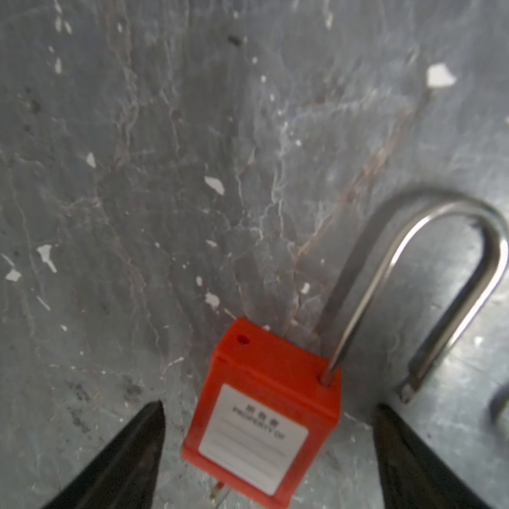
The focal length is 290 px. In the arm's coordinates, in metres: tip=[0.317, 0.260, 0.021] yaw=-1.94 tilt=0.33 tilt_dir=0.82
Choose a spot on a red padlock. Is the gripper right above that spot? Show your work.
Red padlock: pixel (276, 366)
Going straight down, the gripper lands at: (265, 418)
Gap right in the image ≈ 0.004 m
Gap up in the image ≈ 0.022 m
Image right, in the arm's axes = (cos(yaw), sin(yaw)) = (cos(-1.94), sin(-1.94)) = (-0.361, -0.933)
Image up, in the arm's axes = (-sin(yaw), cos(yaw)) = (0.933, -0.361)
Move = gap right · image right + gap up · image up = 0.004 · (-0.361, -0.933) + 0.022 · (0.933, -0.361) = (0.019, -0.012) m
New position = tip + move = (0.317, 0.260) + (0.019, -0.012) = (0.336, 0.248) m
Distance to move = √(0.019² + (-0.012)²) = 0.022 m
Lined up (within 0.02 m)? 0.022 ≥ 0.02, so no
